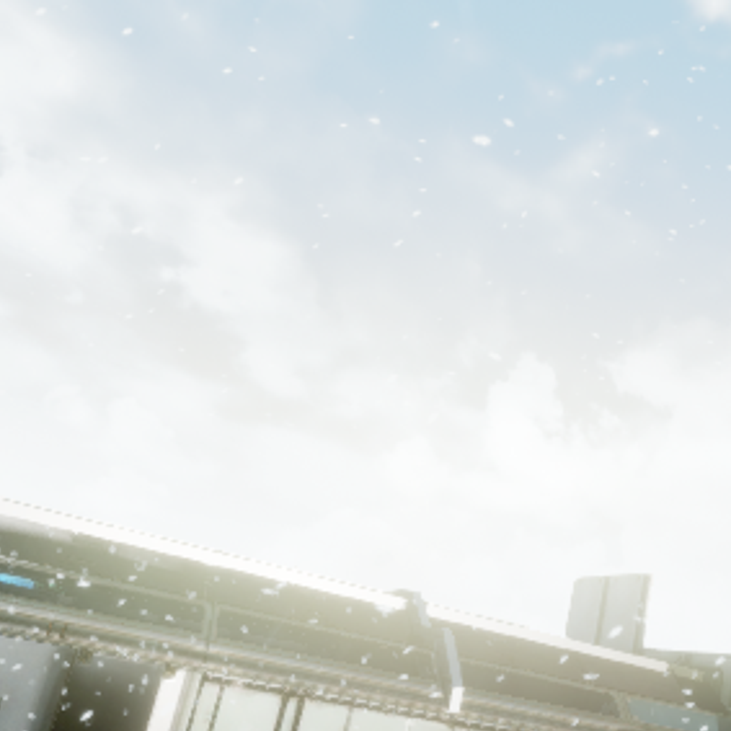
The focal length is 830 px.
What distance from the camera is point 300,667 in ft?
38.2

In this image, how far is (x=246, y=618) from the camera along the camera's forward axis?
16541 millimetres

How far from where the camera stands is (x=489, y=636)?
15.0 m

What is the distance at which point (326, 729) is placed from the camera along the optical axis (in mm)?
11000

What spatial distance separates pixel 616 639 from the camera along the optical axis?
20001 mm

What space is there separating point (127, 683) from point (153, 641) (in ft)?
2.20

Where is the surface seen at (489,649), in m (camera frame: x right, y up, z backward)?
(2.30, -5.35, -14.48)

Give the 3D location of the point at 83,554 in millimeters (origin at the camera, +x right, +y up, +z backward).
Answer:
(-4071, -3012, -13148)

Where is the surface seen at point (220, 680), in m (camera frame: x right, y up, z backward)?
(-1.82, -4.22, -10.82)

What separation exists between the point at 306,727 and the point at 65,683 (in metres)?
2.98

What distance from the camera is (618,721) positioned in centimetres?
1297

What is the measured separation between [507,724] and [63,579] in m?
8.57

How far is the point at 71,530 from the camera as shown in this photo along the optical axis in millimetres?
13606

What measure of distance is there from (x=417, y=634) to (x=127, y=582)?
4.72 m

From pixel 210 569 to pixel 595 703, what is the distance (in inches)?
443

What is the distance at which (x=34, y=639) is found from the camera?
10.6 meters

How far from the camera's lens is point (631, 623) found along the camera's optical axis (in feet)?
64.3
